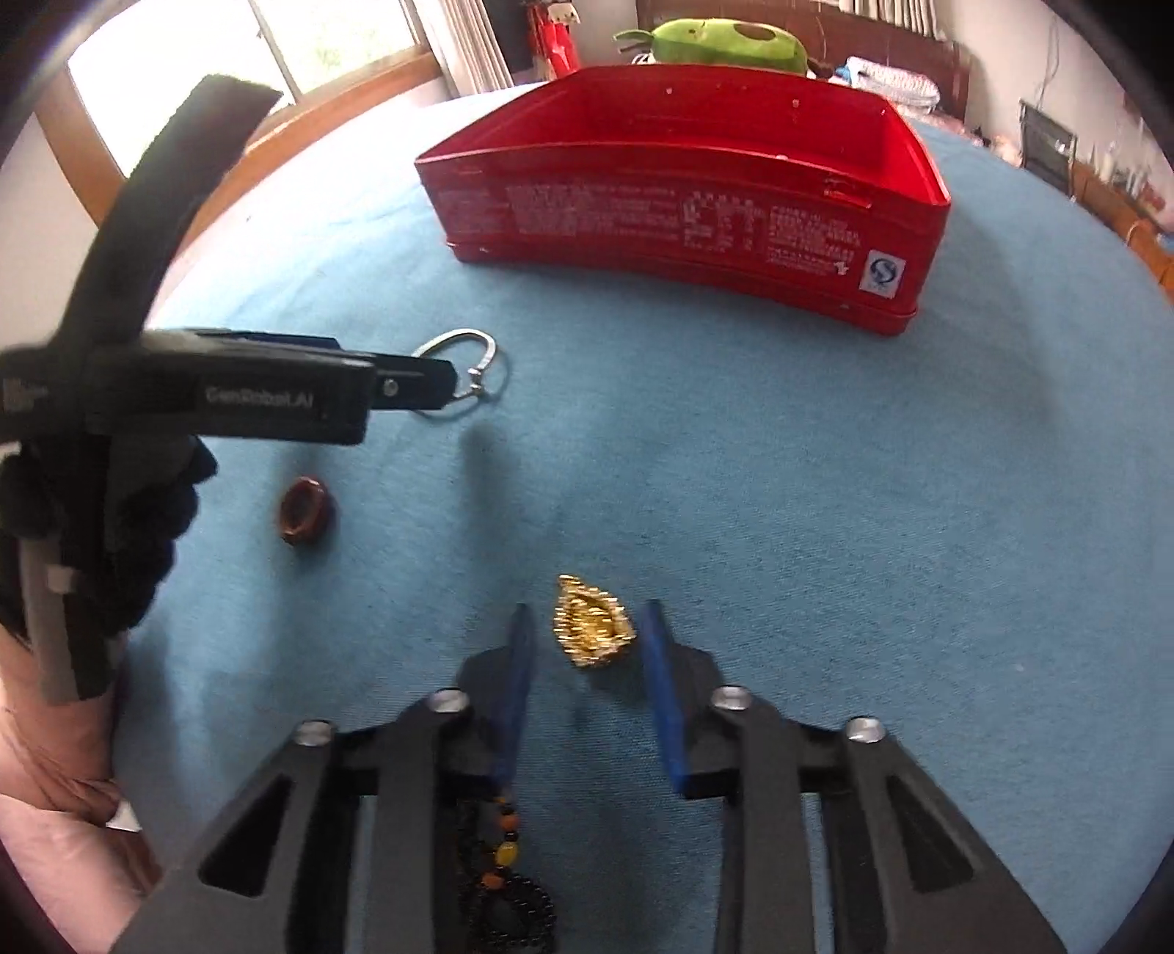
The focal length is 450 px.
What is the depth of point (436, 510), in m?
0.154
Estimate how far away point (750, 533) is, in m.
0.130
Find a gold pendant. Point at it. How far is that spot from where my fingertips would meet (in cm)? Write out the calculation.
Where the fingertips would meet: pixel (590, 625), depth ≈ 12.9 cm
Gold pendant: pixel (593, 627), depth ≈ 12.2 cm
Forward = object depth - fingertip depth = 12.2 - 12.9 = -0.7 cm
Right of the fingertips ≈ 0.1 cm
Down from the fingertips ≈ -0.1 cm
Distance = sqrt(forward^2 + right^2 + down^2) = sqrt((-0.7)^2 + 0.1^2 + (-0.1)^2) = 0.7 cm
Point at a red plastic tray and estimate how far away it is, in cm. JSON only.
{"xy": [784, 187], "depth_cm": 12.2}
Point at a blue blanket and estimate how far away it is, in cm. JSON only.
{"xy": [927, 528], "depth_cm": 11.8}
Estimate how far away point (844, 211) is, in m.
0.118
